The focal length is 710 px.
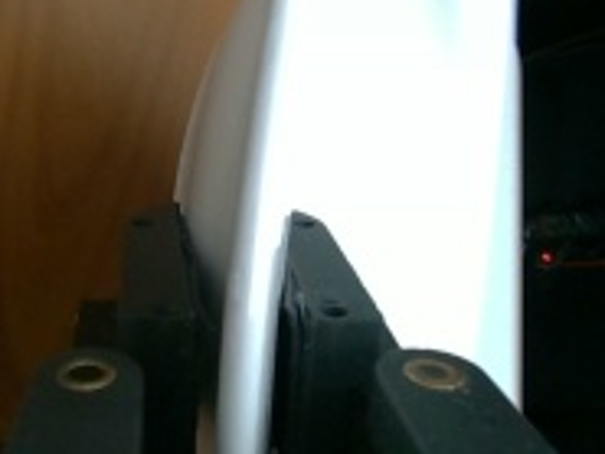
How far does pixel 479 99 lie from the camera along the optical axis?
7.56 inches

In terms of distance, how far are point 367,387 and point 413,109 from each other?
0.379 ft

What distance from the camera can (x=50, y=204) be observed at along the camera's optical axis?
0.176 meters

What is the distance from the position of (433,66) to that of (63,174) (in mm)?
98

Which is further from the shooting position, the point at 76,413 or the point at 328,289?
the point at 328,289

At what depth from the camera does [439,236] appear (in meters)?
0.188

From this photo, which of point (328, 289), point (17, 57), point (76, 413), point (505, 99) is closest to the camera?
point (76, 413)

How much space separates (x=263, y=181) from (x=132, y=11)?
0.156m

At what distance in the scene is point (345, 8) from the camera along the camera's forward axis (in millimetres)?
169

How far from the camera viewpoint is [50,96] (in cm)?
17.9

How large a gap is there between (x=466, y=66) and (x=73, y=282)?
114mm

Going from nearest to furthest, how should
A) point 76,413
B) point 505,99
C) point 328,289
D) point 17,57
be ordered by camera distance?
point 76,413 < point 328,289 < point 17,57 < point 505,99

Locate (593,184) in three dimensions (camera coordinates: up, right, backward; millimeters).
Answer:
(95, 626, -1729)

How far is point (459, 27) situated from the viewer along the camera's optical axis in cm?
18.7

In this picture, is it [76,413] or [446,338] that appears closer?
[76,413]

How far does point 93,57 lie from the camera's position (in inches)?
7.65

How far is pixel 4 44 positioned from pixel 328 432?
0.136 m

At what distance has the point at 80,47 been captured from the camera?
0.625ft

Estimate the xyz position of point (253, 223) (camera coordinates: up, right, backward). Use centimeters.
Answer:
(0.0, -0.5, -7.7)

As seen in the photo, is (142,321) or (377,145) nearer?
(142,321)

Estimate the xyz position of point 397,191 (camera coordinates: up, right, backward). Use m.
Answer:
(0.009, 0.022, -0.182)

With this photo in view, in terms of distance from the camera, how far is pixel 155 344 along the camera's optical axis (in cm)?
7.4

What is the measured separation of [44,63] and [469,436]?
0.499 feet
